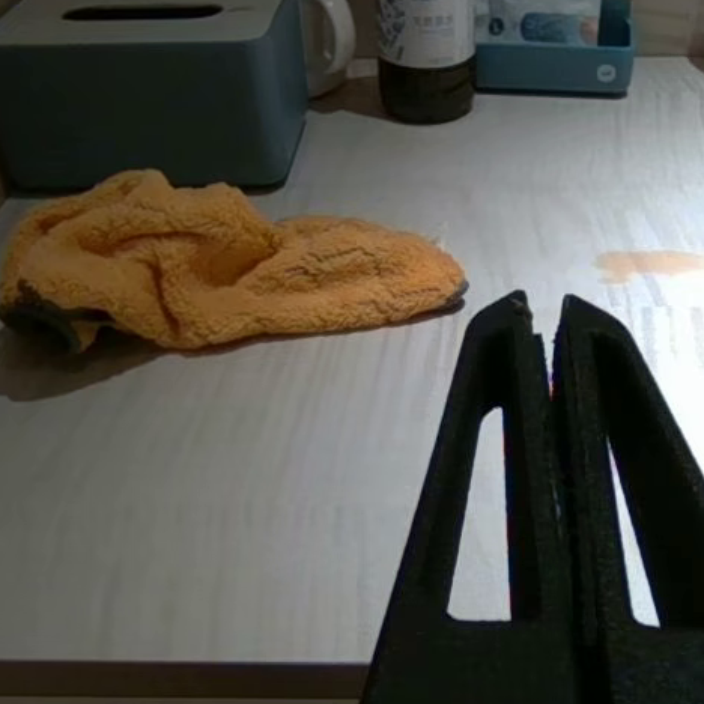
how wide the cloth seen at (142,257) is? 2.8 inches
